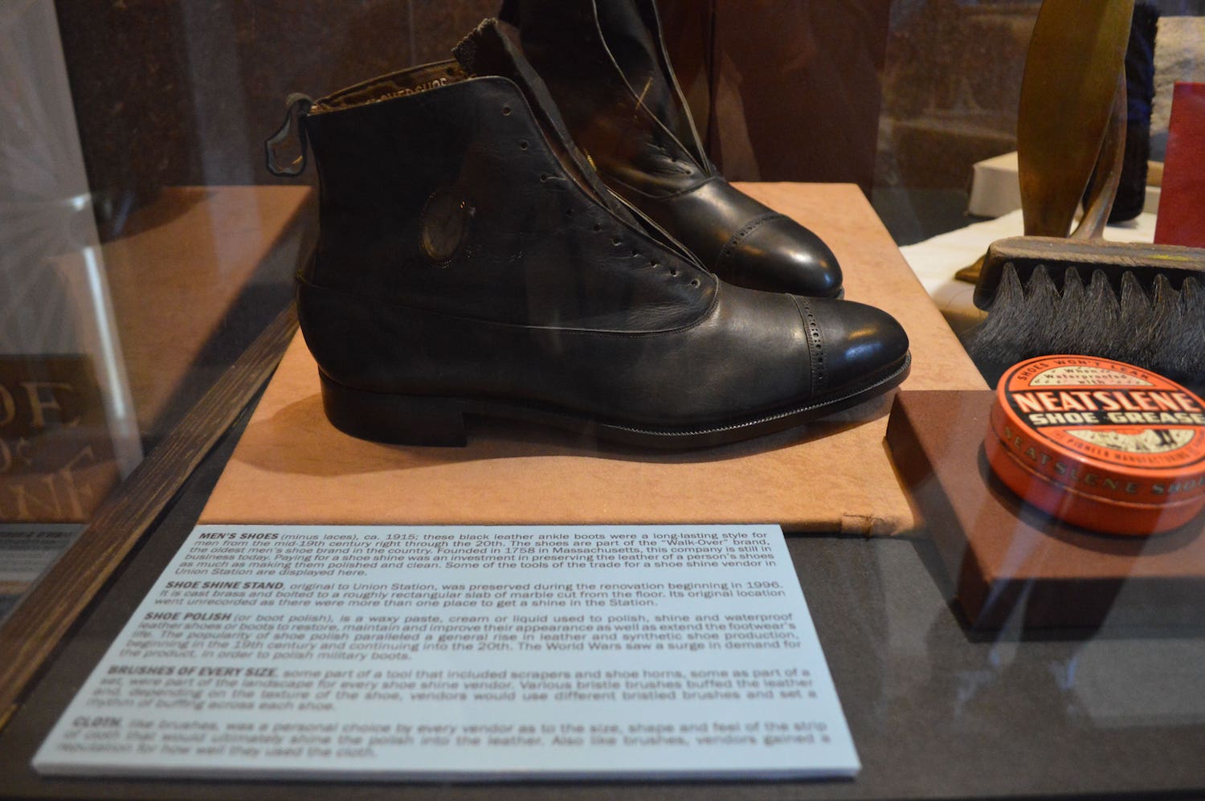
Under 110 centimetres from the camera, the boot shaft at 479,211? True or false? true
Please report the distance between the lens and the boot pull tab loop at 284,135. 57.3 centimetres
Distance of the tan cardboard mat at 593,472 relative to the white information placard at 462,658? 14.3 centimetres
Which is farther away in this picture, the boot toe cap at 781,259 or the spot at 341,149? the boot toe cap at 781,259
